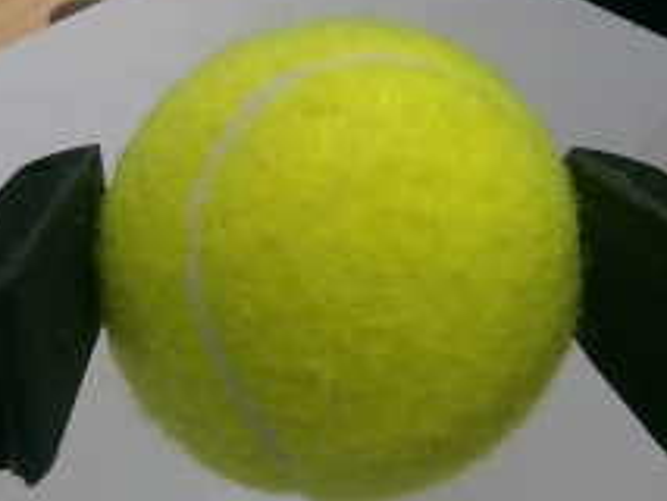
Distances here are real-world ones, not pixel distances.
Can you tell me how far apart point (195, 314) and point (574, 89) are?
389mm

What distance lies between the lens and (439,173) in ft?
0.28

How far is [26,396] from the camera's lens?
7.9cm

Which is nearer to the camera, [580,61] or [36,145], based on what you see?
[36,145]

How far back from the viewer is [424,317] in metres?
0.08

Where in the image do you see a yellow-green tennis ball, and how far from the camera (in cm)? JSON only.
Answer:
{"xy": [342, 255], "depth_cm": 8.1}

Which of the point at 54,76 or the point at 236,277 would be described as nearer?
the point at 236,277

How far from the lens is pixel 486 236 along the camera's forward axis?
85mm

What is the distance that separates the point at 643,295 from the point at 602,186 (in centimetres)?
1.7

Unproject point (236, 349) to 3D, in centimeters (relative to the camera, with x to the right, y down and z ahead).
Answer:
(-1.2, 1.2, 8.4)

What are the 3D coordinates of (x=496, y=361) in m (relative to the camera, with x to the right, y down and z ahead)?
(0.021, 0.014, 0.088)

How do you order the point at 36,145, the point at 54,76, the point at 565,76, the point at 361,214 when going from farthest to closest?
the point at 565,76 → the point at 54,76 → the point at 36,145 → the point at 361,214

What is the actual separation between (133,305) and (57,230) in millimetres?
14

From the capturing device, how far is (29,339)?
7.8cm

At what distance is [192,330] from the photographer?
0.281 ft

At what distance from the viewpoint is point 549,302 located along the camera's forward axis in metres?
0.09

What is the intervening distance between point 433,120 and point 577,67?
392 millimetres

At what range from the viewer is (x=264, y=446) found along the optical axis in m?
0.09
